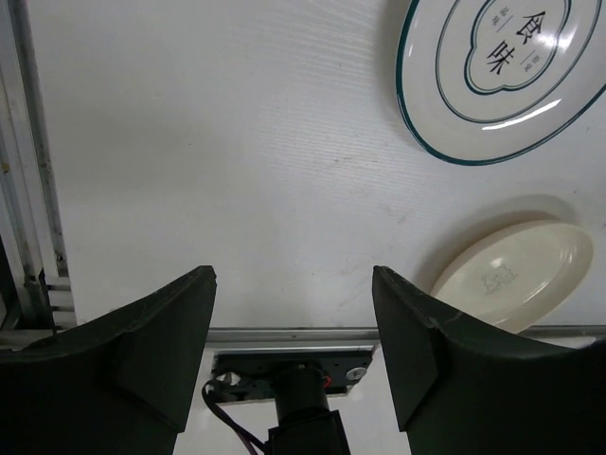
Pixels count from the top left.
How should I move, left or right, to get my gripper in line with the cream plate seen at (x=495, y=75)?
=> Right
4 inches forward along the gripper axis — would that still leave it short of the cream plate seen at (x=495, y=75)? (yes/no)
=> Yes
